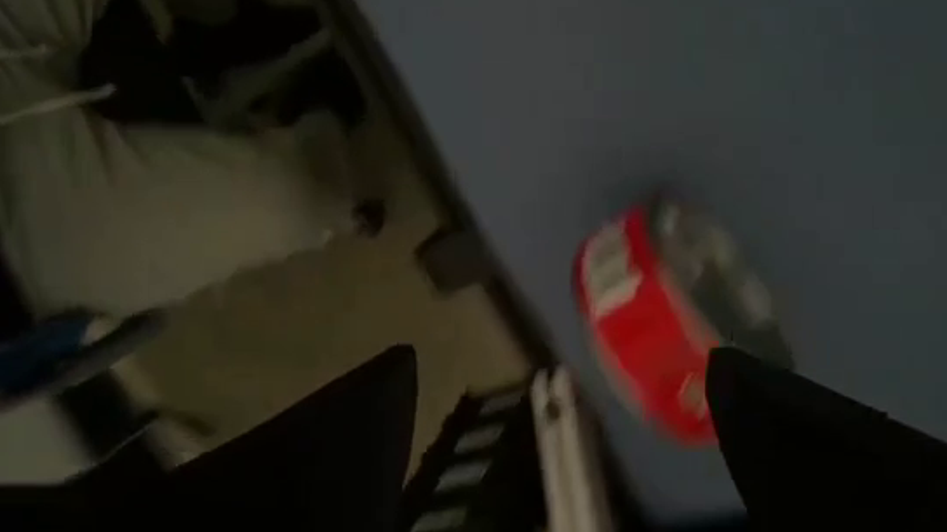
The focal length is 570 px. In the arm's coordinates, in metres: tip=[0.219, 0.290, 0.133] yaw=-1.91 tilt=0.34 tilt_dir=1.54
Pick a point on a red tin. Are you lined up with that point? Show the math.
Red tin: pixel (651, 338)
Where the gripper would land: (629, 220)
Error right in the image ≈ 0.012 m
Error up in the image ≈ -0.027 m
Image right, in the arm's axes = (cos(yaw), sin(yaw)) = (cos(-1.91), sin(-1.91)) = (-0.333, -0.943)
Image up, in the arm's axes = (-sin(yaw), cos(yaw)) = (0.943, -0.333)
Move = error right × image right + error up × image up = 0.012 × (-0.333, -0.943) + (-0.027) × (0.943, -0.333) = (-0.029, -0.002) m
Target = tip + move = (0.219, 0.290) + (-0.029, -0.002) = (0.190, 0.288) m
Length of the move = √((-0.029)² + (-0.002)²) = 0.029 m
Lined up (within 0.02 m)? 0.029 ≥ 0.02, so no
